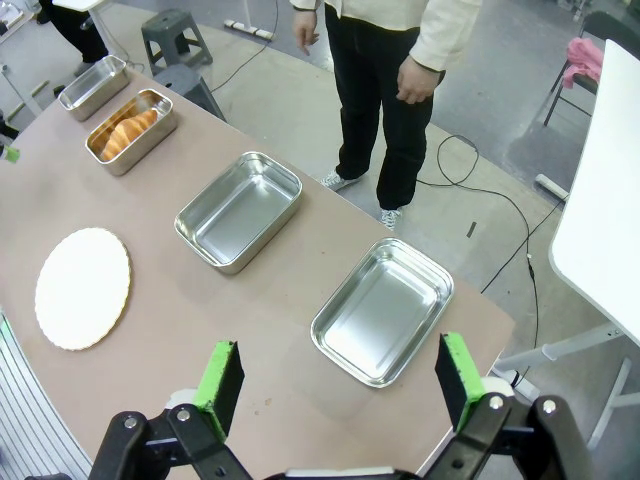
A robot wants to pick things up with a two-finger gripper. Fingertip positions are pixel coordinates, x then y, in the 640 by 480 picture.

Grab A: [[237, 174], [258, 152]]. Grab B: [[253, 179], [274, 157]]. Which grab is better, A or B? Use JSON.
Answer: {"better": "B", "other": "finger_hits_object"}

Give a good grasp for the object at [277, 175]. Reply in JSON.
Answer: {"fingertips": [[264, 220], [287, 241]]}

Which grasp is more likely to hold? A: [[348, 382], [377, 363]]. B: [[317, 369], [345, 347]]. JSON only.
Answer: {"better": "B", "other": "off_balance"}

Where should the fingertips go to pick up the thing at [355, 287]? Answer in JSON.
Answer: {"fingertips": [[345, 262], [376, 280]]}

